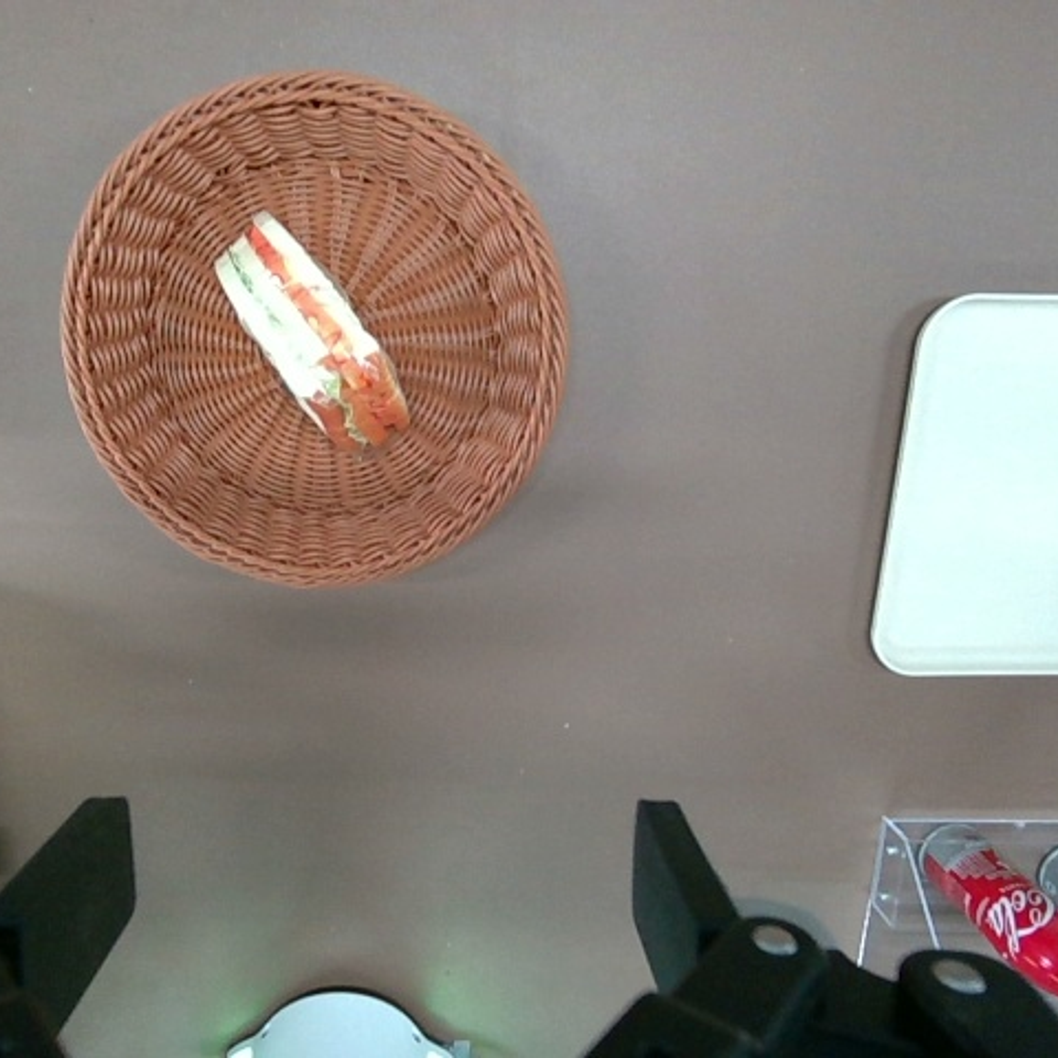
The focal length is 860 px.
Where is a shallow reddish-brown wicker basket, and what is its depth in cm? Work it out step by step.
Pixel: (106, 373)
Edges: (315, 73), (315, 585)
Size in pixels = 585 - 73 = 512 px
Actual size ≈ 28.9 cm
Distance from the camera = focal length · actual size / size in pixels = 860 · 28.9 / 512 = 48.5 cm
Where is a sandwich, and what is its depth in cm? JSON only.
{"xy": [314, 331], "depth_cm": 44.2}
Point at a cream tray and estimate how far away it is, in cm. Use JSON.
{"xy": [1032, 486], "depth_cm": 58.5}
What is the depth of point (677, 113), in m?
0.517
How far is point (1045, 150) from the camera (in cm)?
52.7
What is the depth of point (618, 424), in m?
0.570
